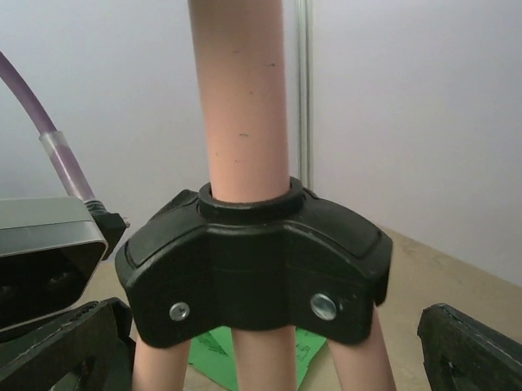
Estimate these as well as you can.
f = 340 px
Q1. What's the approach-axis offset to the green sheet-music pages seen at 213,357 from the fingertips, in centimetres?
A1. 22.8 centimetres.

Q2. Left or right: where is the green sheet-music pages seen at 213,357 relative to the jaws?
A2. Left.

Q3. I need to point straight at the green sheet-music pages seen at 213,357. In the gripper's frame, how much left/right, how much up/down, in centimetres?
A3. Left: 6.9 centimetres and down: 29.2 centimetres.

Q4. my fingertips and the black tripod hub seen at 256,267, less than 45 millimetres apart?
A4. Yes.

